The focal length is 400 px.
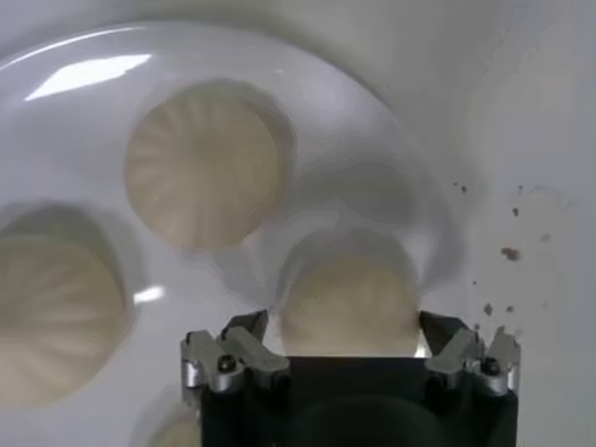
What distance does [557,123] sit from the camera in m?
0.271

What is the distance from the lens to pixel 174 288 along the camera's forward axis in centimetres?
22.6

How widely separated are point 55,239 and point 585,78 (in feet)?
1.172

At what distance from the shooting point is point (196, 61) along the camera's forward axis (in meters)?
0.215

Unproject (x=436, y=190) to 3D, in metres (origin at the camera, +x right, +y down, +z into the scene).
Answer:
(0.089, -0.021, 0.248)

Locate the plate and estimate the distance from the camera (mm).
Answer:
[334, 182], 237 mm

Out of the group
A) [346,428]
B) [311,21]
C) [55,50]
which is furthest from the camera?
[311,21]

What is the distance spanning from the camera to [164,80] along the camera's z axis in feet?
0.703

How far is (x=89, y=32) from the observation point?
7.94 inches

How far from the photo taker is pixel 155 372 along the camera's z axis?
0.740ft

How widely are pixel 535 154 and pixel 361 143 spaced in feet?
0.446

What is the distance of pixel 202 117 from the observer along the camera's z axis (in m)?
0.205

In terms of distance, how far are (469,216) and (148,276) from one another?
8.02 inches

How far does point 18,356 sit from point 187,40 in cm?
17.3

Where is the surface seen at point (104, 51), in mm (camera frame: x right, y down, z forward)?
(-96, -86, 205)

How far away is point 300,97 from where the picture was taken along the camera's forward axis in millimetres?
226

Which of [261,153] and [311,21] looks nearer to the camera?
[261,153]

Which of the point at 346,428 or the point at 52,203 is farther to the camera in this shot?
the point at 52,203
